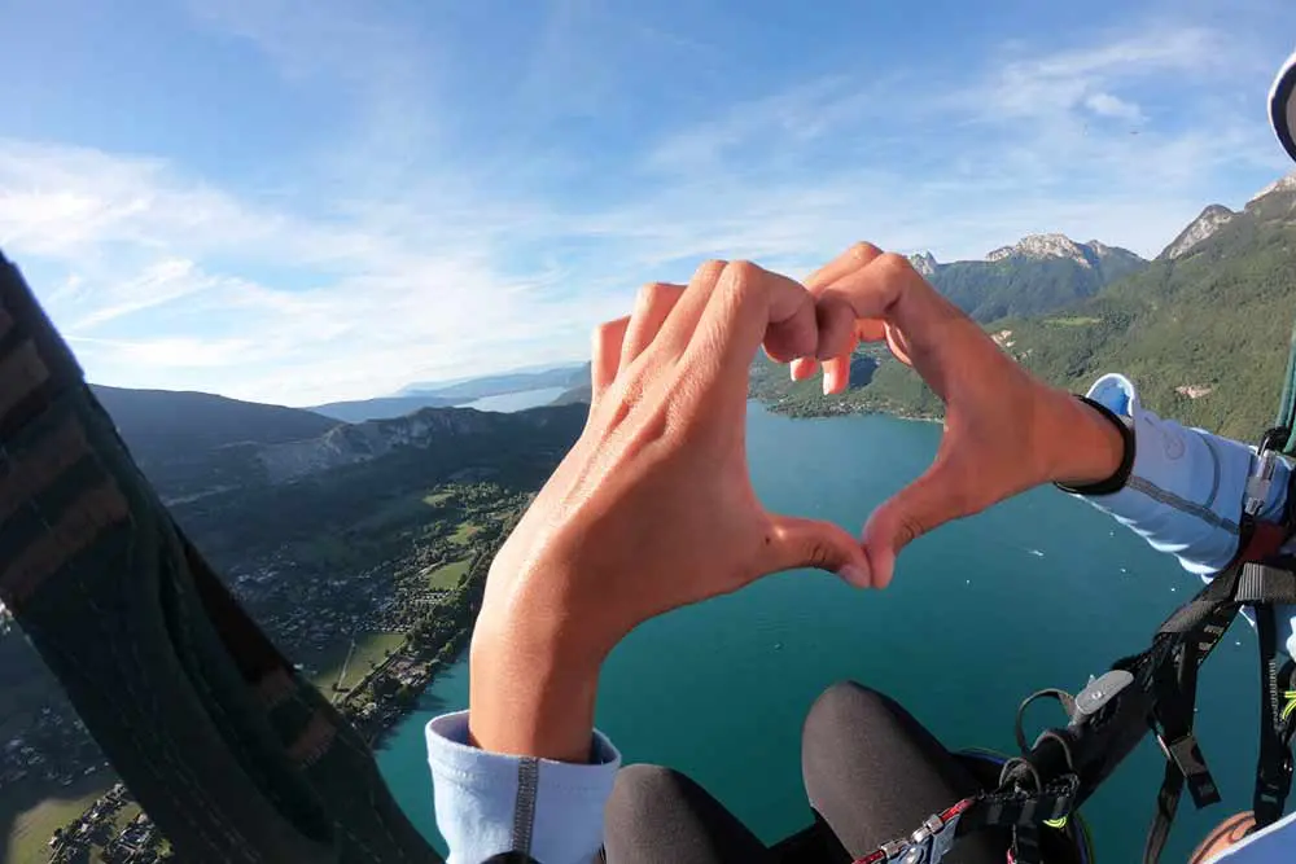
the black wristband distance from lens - 54.1 centimetres
